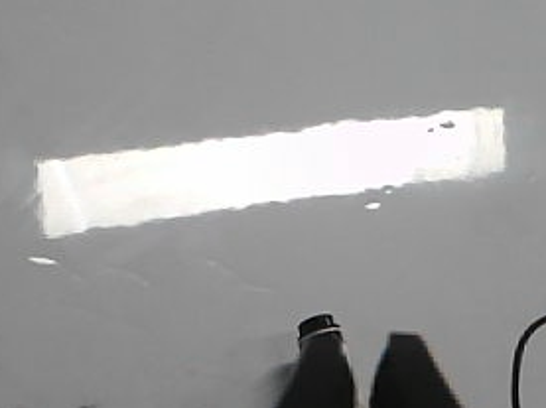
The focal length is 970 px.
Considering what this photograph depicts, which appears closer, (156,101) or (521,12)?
(156,101)

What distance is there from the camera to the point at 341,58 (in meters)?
0.40

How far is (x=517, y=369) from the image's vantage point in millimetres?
356

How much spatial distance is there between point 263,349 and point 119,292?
0.05 metres

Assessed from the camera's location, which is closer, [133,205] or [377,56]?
[133,205]

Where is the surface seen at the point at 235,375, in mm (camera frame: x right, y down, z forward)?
(-12, 57, 335)

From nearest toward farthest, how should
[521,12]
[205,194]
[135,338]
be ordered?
1. [135,338]
2. [205,194]
3. [521,12]

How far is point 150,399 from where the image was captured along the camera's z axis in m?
0.33

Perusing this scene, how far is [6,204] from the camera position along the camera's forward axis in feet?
1.12

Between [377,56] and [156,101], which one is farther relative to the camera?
[377,56]

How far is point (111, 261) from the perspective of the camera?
0.34m

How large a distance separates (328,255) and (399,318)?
35 mm

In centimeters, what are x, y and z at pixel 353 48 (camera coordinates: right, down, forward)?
(3.3, -6.5, 39.9)

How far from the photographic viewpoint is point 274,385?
336 millimetres

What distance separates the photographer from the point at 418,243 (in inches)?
14.54

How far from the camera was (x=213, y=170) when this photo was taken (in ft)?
1.19

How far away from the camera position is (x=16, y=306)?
1.080ft

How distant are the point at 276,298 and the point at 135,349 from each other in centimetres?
5.2

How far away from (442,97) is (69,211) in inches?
6.18

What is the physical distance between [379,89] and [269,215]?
76mm

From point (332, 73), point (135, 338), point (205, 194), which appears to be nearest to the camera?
point (135, 338)

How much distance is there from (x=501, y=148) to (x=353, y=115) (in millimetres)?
64

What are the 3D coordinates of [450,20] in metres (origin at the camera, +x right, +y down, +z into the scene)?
(0.078, -0.080, 0.417)
